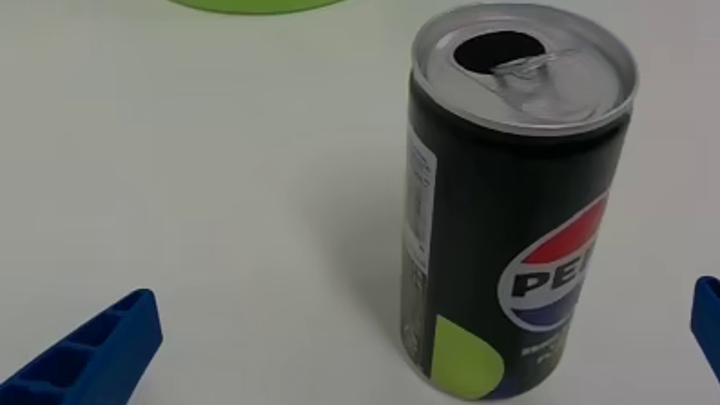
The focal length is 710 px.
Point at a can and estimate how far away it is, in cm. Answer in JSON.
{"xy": [515, 146], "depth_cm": 14.7}
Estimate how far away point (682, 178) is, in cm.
28.5
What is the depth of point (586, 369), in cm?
21.3
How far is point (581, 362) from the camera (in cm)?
21.5
